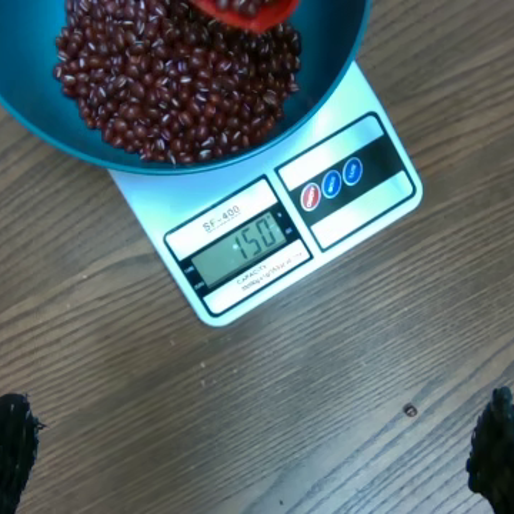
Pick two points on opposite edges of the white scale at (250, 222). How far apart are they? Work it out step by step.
Physical span ≈ 15.2 cm
Edges: (159, 252), (388, 121)
Apparent span = √((388 − 159)² + (252 − 121)²) = 264 px
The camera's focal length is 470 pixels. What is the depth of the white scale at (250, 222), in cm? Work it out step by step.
Depth = focal length × physical span ÷ apparent span = 470 × 15.2 ÷ 264 = 27.1 cm
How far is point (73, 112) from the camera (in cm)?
22.6
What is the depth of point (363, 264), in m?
0.287
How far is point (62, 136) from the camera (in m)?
0.196
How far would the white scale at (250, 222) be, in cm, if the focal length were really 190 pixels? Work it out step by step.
Depth = focal length × physical span ÷ apparent span = 190 × 15.2 ÷ 264 = 10.9 cm
